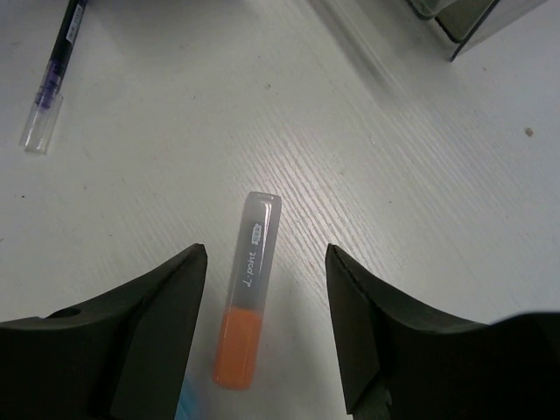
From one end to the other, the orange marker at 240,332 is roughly 12 cm.
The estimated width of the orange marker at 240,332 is 2 cm.
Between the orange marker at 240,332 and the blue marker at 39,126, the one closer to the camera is the orange marker.
